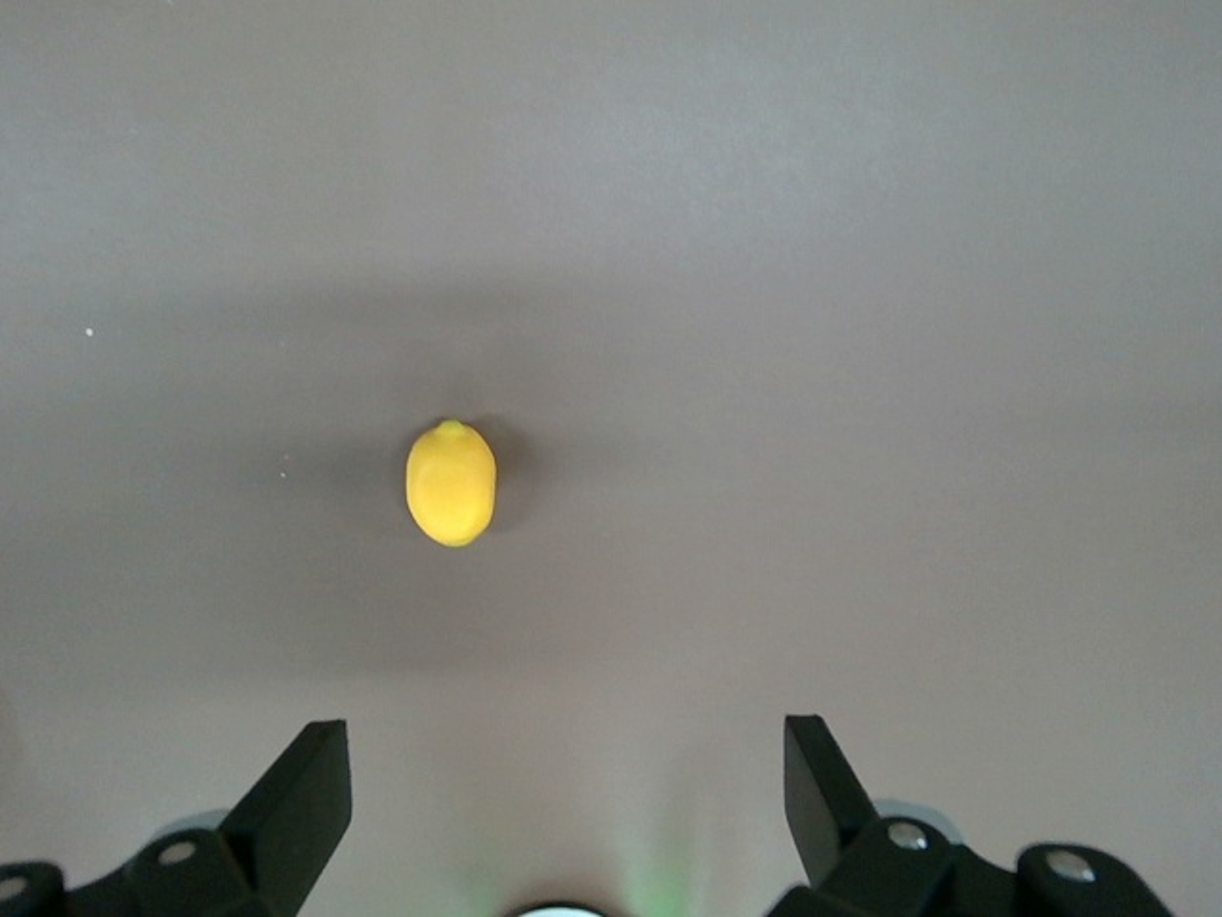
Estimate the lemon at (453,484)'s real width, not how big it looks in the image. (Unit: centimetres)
About 6.3 cm, judging by the image.
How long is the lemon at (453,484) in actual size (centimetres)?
It's about 9.0 cm long.
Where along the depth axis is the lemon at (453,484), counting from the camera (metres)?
It's 0.507 m away.
